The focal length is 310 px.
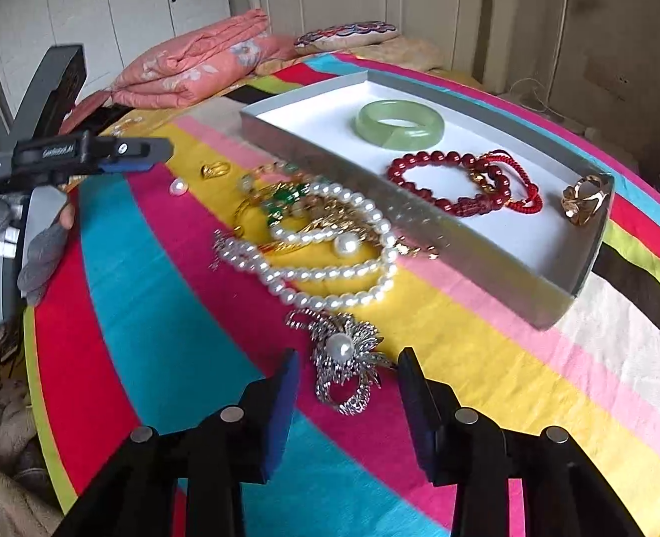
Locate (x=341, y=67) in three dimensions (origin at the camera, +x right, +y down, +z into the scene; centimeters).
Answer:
(1.4, -33.2, 43.2)

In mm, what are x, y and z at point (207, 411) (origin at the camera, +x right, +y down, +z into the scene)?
(-56, 63, 119)

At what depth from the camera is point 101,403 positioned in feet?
0.398

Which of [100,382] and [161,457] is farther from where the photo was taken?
[100,382]

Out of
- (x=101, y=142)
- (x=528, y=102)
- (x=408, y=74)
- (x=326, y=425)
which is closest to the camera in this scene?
(x=326, y=425)

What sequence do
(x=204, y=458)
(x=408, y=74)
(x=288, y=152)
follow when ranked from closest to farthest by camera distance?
1. (x=204, y=458)
2. (x=288, y=152)
3. (x=408, y=74)

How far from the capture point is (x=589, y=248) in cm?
14.5

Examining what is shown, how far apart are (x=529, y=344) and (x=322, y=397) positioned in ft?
0.338

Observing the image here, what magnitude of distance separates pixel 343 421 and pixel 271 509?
0.049 meters

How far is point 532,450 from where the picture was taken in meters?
0.059

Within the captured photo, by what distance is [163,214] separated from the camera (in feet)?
0.700

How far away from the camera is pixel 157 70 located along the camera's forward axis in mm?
821

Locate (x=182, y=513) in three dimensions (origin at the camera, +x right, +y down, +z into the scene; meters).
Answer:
(-0.065, 0.101, 0.088)

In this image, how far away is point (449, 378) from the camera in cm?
12.0

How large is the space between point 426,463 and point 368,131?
0.239m

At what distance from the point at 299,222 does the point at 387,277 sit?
7.0 cm

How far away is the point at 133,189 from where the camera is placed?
248mm

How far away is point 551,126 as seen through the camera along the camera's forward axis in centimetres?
28.7

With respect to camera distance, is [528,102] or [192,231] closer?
[192,231]

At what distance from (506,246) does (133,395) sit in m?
0.225

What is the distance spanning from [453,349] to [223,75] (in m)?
1.178

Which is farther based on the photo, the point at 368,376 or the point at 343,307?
the point at 343,307

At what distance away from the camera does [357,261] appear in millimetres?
165
